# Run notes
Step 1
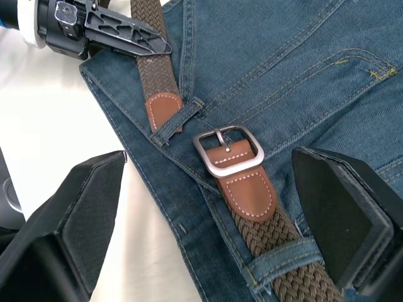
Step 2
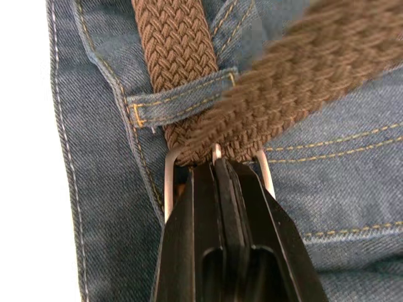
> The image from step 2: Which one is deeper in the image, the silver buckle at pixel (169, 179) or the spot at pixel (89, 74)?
the spot at pixel (89, 74)
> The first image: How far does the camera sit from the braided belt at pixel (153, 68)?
215 mm
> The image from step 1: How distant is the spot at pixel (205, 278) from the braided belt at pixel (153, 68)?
169 mm
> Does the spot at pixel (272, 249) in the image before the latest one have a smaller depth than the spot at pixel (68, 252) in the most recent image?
no
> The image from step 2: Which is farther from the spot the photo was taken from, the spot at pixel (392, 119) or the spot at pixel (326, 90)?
the spot at pixel (392, 119)
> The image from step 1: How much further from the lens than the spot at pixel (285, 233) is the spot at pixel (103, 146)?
86 mm
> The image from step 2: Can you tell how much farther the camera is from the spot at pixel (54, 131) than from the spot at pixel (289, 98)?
34 mm
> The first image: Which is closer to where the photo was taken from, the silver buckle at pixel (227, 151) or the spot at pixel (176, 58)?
the silver buckle at pixel (227, 151)
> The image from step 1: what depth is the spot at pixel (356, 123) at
162 mm
